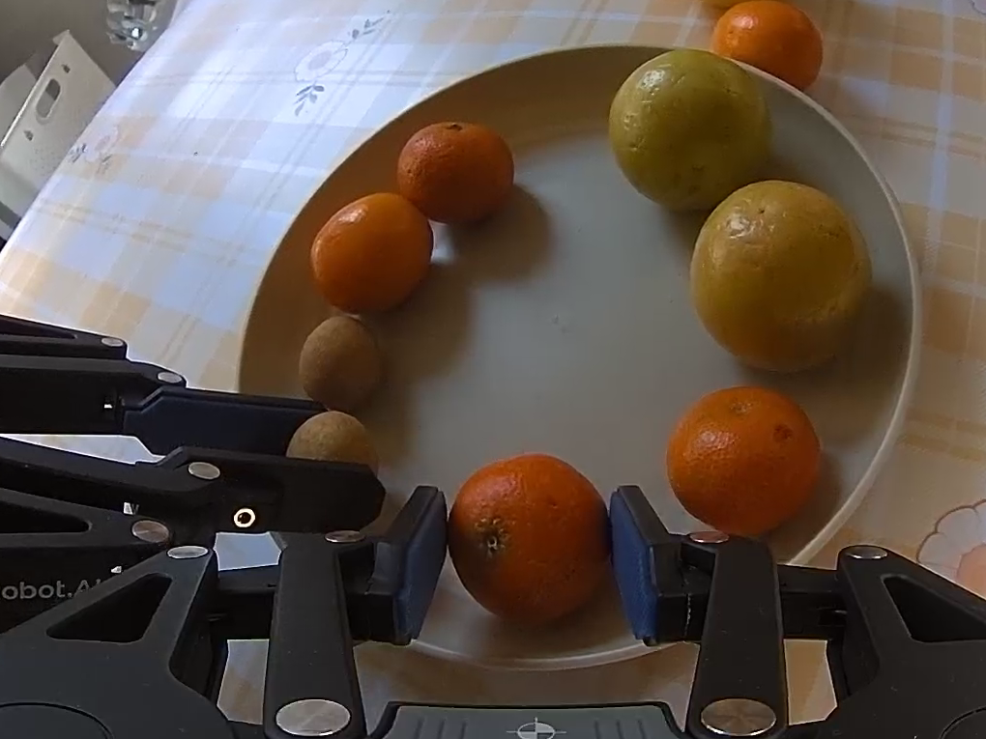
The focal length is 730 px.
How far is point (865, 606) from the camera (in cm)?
7.3
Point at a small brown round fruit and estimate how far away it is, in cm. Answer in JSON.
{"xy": [330, 436], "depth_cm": 18.1}
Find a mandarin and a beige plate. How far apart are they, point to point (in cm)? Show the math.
Mandarin: pixel (530, 532), depth ≈ 13.5 cm
Beige plate: pixel (870, 203), depth ≈ 18.0 cm
Offset in the image plane ≈ 11.9 cm
Depth offset = 18.0 − 13.5 = 4.5 cm
Total distance = √(offset in the image plane² + depth offset²) = √(11.9² + 4.5²) = 12.7 cm
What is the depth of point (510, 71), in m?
0.245
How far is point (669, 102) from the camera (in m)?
0.188
